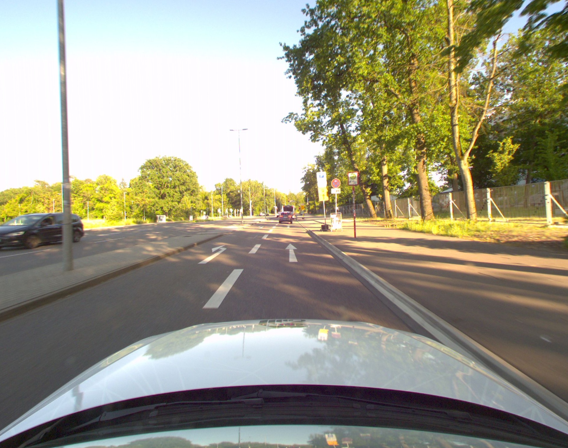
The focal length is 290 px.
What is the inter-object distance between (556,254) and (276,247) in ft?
27.2

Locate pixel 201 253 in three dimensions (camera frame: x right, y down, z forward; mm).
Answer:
(-3057, 1048, 10516)

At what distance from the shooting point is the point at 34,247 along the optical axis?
1327 centimetres

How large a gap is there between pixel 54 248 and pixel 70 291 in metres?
9.32

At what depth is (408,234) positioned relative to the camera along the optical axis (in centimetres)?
1297

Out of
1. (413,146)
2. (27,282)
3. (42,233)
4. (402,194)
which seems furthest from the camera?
(402,194)

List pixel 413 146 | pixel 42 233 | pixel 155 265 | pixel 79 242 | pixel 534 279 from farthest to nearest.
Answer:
pixel 413 146, pixel 79 242, pixel 42 233, pixel 155 265, pixel 534 279

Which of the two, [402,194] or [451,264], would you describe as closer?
[451,264]

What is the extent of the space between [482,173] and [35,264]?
4116 cm

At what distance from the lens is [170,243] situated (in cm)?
1250

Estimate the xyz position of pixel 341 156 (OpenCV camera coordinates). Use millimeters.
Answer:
(5713, -6733, 28721)

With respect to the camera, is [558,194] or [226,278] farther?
[558,194]

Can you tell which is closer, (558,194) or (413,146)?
(558,194)

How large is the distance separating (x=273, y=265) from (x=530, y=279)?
5.36 meters

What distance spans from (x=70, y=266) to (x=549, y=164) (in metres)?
33.8

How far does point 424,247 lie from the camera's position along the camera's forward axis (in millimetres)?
9273

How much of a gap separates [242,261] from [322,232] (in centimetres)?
899

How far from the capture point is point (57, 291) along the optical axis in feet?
17.1

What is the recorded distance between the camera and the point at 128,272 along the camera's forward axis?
24.1 feet

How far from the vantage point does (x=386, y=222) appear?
74.8ft

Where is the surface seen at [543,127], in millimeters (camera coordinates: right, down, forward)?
(25177, -9292, 27960)

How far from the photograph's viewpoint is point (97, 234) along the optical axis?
21500 mm

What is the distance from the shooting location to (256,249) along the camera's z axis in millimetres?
11186
